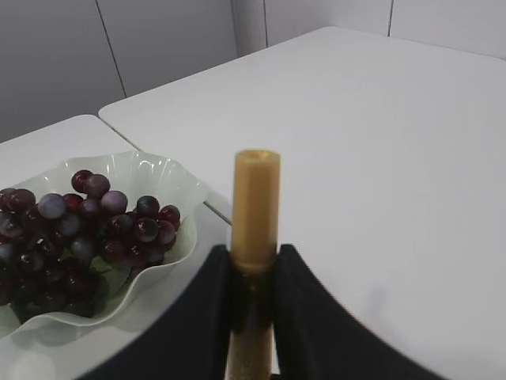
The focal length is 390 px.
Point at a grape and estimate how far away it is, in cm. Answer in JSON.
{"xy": [51, 206], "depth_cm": 27.9}
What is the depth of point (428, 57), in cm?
72.3
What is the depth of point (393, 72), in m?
0.685
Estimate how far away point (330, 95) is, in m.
0.634
